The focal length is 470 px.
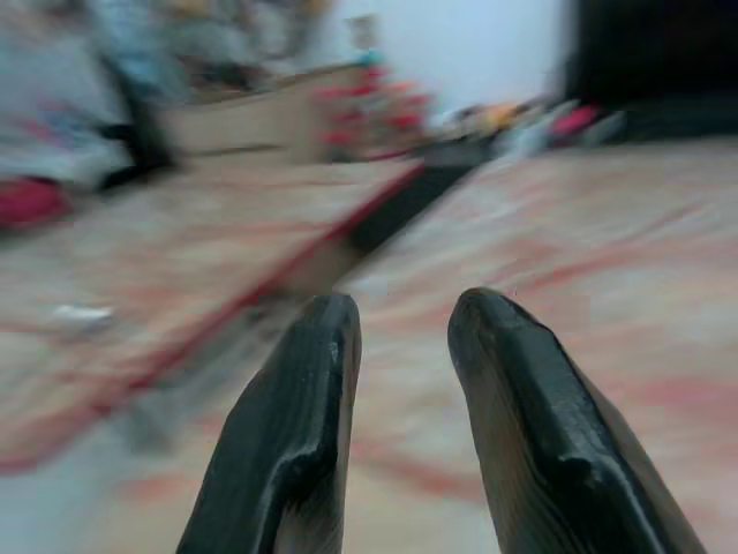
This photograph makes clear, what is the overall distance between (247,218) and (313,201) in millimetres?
127

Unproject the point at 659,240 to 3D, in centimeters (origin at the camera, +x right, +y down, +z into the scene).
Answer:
(31.8, -4.0, 51.9)

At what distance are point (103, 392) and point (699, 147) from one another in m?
1.03

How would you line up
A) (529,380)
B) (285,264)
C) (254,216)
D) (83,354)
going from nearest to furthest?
(529,380), (83,354), (285,264), (254,216)

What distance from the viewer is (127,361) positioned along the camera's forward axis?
488mm

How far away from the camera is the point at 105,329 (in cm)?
56.4

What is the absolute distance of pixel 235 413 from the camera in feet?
0.21

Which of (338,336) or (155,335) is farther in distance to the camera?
(155,335)

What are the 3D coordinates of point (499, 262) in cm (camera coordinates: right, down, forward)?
(14.4, -1.6, 53.3)

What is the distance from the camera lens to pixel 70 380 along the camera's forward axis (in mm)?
474

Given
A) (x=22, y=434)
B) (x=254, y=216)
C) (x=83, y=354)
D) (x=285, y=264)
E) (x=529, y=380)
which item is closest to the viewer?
(x=529, y=380)

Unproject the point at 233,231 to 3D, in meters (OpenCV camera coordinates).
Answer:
(-0.247, -0.080, 0.833)

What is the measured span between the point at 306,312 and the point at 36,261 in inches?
39.24

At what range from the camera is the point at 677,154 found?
0.86 meters

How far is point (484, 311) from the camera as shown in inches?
3.40

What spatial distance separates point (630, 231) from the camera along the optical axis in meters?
0.56

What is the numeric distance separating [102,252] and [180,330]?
43.9 cm

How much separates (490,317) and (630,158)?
3.061 ft

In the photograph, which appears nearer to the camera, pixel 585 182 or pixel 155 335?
pixel 155 335

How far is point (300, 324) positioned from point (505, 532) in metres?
0.05

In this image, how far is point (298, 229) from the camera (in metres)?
0.80

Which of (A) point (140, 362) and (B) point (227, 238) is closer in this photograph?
(A) point (140, 362)

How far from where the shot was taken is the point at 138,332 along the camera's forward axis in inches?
21.36
